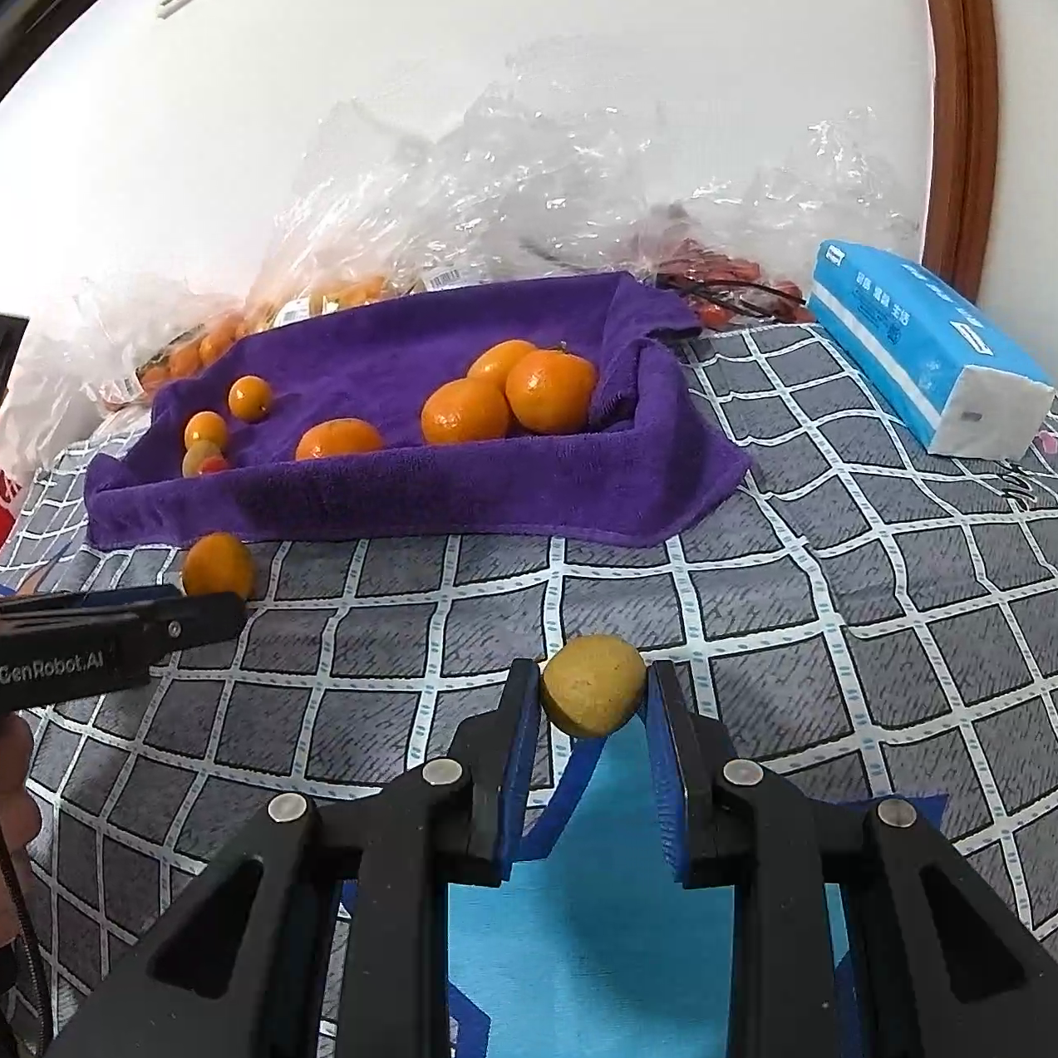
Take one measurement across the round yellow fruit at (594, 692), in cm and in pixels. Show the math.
True size ≈ 2.3 cm
Edges: (594, 635), (594, 736)
Size in the image = 736 − 635 = 101 px
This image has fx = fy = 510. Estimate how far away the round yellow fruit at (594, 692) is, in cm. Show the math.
Depth = focal length × true size / size in the image = 510 × 2.3 / 101 = 11.6 cm
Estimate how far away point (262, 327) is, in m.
0.394
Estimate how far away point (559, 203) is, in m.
0.293
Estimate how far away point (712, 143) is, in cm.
35.6
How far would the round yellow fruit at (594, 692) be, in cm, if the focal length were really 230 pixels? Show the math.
Depth = focal length × true size / size in the image = 230 × 2.3 / 101 = 5.2 cm
